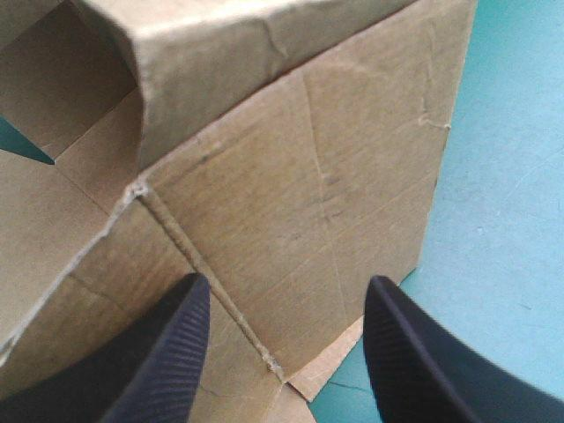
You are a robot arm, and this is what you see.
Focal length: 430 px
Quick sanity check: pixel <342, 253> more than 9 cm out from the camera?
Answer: Yes.
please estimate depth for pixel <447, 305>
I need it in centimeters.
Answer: 24.7 cm.
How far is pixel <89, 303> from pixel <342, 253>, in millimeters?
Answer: 107 mm.
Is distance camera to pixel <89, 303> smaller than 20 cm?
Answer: Yes.
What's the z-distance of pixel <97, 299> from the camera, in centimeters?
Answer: 9.7 cm.
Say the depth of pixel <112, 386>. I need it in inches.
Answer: 2.7 in.
